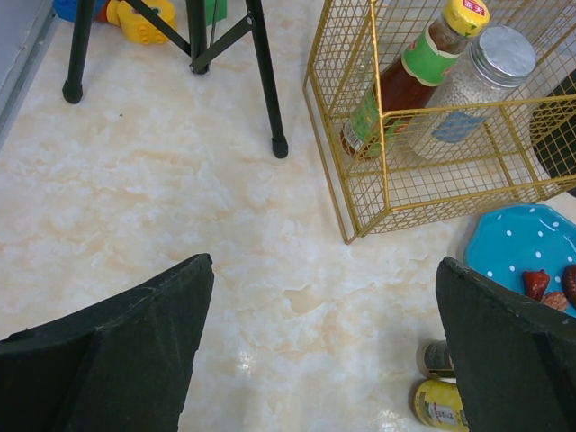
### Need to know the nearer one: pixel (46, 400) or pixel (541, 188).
pixel (46, 400)

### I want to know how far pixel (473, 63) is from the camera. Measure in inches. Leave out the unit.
12.6

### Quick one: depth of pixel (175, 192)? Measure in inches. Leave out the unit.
16.8

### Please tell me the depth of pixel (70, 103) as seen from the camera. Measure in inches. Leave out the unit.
17.5

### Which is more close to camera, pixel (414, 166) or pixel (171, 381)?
pixel (171, 381)

